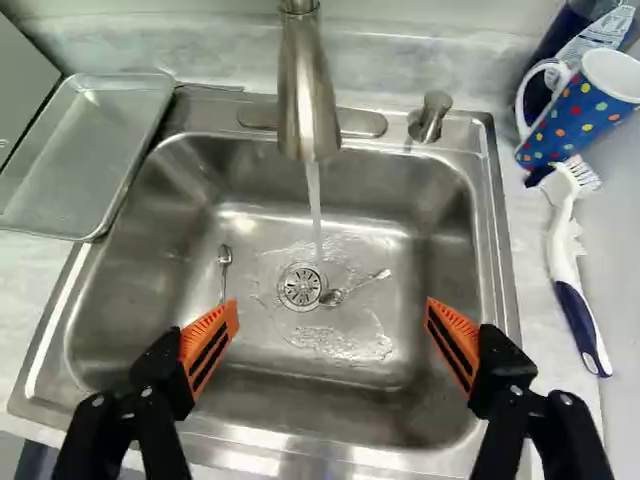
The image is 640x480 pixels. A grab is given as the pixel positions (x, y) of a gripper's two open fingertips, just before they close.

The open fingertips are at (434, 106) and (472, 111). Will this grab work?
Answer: No

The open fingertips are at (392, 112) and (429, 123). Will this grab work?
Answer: No

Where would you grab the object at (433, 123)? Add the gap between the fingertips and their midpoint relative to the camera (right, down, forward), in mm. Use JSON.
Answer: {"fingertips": [[413, 109], [450, 122]], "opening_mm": 62, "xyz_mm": [163, -215, 378]}

